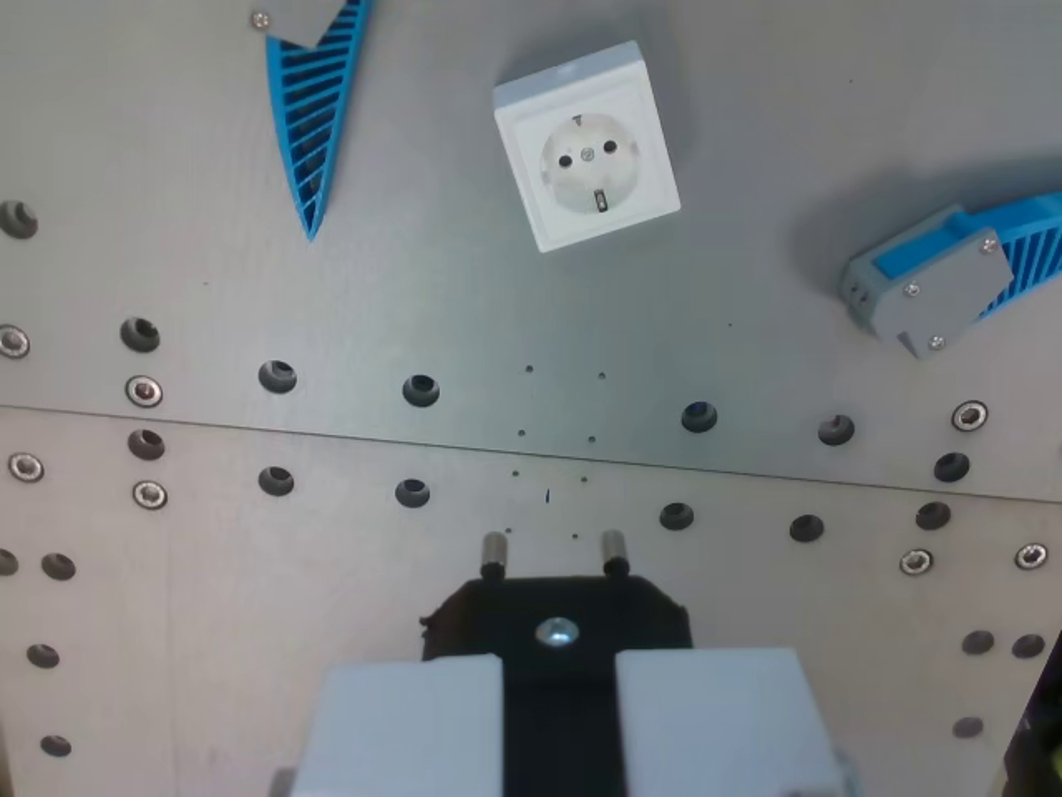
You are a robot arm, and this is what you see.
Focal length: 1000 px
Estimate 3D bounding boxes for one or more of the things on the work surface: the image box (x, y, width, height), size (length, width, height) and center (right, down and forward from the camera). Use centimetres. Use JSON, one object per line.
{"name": "white power socket", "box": [494, 42, 186, 210], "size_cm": [6.4, 6.0, 4.9], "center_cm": [2.3, -10.7, 41.7]}

